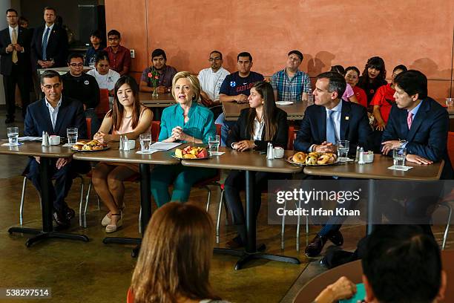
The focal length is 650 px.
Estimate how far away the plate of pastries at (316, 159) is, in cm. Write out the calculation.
Endpoints: (287, 158), (338, 159)
Physical size ≈ 35.4 cm
Size in pixels = √((338 - 287)² + (159 - 158)²) = 51 px
Depth = focal length × physical size / size in pixels = 650 × 35.4 / 51 = 451.2 cm
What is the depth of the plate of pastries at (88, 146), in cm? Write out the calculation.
Endpoints: (71, 146), (108, 146)
Physical size ≈ 29.1 cm
Size in pixels = 108 - 71 = 37 px
Depth = focal length × physical size / size in pixels = 650 × 29.1 / 37 = 511.2 cm
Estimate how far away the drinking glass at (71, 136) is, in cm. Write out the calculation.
Endpoints: (71, 127), (71, 145)
Physical size ≈ 14.7 cm
Size in pixels = 145 - 127 = 18 px
Depth = focal length × physical size / size in pixels = 650 × 14.7 / 18 = 530.8 cm
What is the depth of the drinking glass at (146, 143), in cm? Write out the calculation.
Endpoints: (145, 133), (145, 153)
Physical size ≈ 15.7 cm
Size in pixels = 153 - 133 = 20 px
Depth = focal length × physical size / size in pixels = 650 × 15.7 / 20 = 510.2 cm
